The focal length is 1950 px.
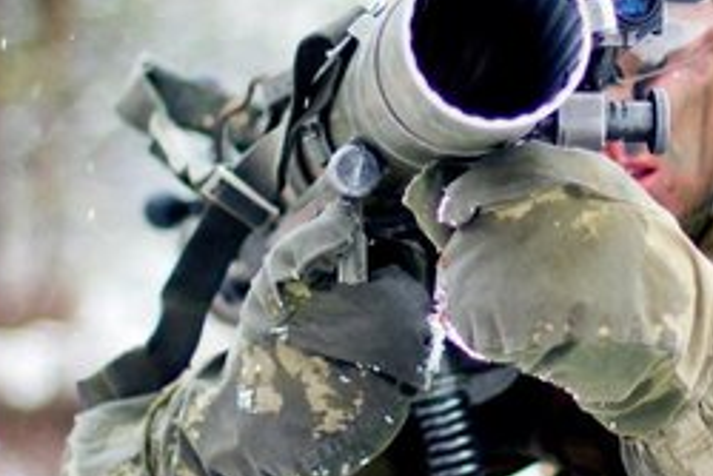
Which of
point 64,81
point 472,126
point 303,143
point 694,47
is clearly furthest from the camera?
point 64,81

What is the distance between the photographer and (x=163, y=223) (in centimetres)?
326

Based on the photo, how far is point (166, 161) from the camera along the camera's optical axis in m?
2.89

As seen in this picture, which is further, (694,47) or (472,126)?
(694,47)

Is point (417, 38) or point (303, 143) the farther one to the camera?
point (303, 143)

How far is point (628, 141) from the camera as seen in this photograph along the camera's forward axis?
176 cm

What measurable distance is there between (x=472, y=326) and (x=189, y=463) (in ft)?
2.58

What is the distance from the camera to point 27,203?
14849 millimetres

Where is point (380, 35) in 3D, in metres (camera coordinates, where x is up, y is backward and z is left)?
(0.17, -1.65, -0.02)

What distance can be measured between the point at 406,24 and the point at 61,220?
13.6 meters

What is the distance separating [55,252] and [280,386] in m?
13.0

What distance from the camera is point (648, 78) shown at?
252cm

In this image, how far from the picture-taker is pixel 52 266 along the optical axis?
14.9 meters

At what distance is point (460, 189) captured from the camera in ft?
5.55

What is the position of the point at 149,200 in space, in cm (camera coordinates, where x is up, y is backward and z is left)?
(6, -328, 34)

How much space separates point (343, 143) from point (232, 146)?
1.18 metres

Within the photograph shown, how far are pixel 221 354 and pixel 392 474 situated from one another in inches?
16.1

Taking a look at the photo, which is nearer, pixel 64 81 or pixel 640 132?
pixel 640 132

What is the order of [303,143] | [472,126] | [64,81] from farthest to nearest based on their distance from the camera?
[64,81], [303,143], [472,126]

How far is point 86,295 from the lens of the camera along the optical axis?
1486 centimetres

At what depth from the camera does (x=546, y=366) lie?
1.74 meters

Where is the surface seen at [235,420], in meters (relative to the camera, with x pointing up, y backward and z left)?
(-0.21, -2.26, 0.14)

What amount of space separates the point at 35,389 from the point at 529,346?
9.02 meters
